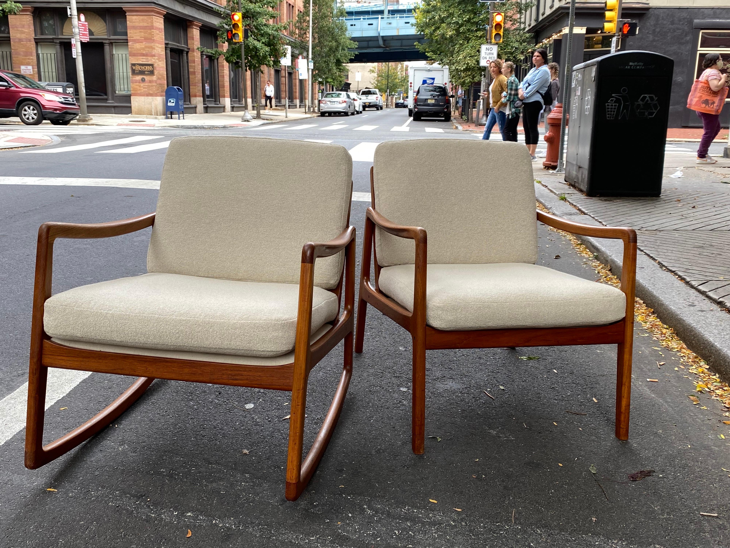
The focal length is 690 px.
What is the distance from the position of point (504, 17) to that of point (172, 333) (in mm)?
24751

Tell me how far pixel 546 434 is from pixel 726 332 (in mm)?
1417

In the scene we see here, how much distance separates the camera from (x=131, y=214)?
24.4 feet

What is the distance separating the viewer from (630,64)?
26.4 ft

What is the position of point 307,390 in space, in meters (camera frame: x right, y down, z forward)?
(-0.27, 0.55, 3.25)

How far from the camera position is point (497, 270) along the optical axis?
324 cm

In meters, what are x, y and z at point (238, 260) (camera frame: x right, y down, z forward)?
(-0.57, -0.06, 3.11)

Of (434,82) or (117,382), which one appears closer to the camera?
(117,382)

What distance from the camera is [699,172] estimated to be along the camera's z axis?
10789 mm

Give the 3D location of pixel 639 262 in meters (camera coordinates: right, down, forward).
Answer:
(2.06, -0.09, 5.18)

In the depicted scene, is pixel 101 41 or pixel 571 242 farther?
pixel 101 41

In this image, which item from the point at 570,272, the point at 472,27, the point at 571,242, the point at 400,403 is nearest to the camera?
the point at 400,403

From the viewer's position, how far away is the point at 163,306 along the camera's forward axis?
238 cm

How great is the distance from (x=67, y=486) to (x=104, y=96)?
3190 cm

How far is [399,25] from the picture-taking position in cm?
7106

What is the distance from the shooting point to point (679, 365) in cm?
356

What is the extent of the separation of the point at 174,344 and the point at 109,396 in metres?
0.95

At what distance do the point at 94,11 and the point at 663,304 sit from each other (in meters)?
31.8

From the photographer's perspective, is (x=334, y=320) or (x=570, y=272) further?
(x=570, y=272)

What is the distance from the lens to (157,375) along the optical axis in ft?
7.72

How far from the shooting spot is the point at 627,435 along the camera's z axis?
276 cm

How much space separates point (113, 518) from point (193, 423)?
0.71 meters

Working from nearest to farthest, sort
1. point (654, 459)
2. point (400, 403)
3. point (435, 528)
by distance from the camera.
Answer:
point (435, 528) → point (654, 459) → point (400, 403)
